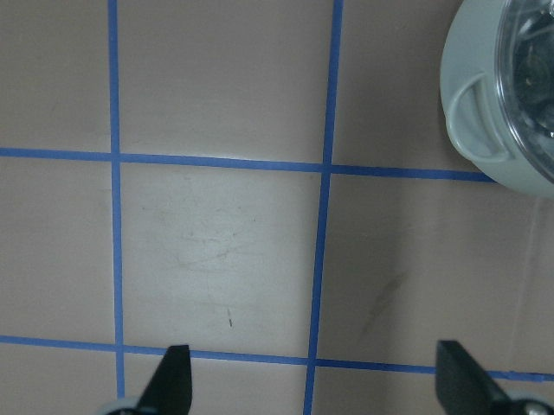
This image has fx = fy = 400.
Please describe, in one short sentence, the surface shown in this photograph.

It is a flat, pale beige surface marked with a grid of blue lines.

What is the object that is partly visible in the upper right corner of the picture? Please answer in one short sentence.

It appears to be a pale pot-like container with a handle on its side and a dark, glossy top.

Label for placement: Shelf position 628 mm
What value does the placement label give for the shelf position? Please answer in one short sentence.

The label gives a shelf position of 628 mm.

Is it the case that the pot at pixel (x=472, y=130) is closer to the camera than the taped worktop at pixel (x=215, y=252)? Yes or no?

Yes.

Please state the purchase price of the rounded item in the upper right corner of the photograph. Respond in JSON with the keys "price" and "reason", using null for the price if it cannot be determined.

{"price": null, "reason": "The purchase price cannot be determined from the photograph."}

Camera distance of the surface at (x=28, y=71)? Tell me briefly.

Around 17.4 inches.

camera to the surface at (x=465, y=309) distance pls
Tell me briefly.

Around 18.6 inches.

